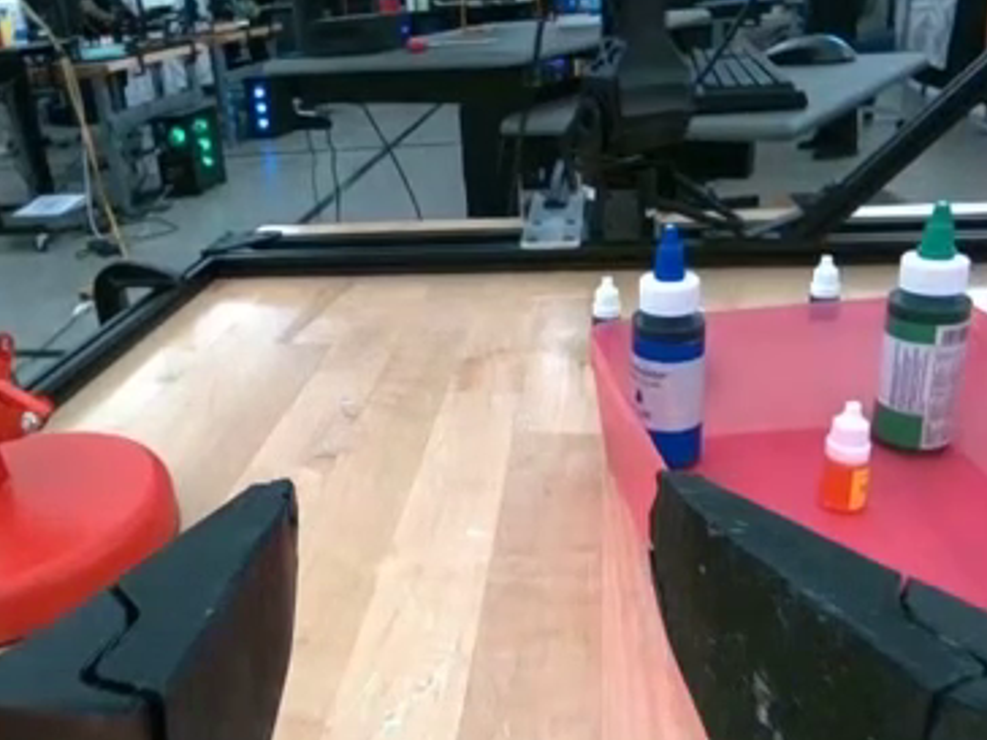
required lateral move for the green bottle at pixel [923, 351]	right
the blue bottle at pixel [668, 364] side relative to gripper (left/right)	right
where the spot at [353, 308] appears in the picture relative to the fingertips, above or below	above
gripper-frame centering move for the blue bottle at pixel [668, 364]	right 12.1cm, down 9.4cm
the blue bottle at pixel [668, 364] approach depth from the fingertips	28.8cm
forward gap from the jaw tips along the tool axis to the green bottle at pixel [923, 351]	27.6cm
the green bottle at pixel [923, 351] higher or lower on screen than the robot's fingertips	higher
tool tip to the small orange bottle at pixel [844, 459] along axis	24.3cm
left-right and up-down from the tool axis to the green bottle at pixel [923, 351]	right 23.3cm, down 8.2cm
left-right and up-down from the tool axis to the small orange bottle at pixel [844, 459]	right 18.7cm, down 12.0cm
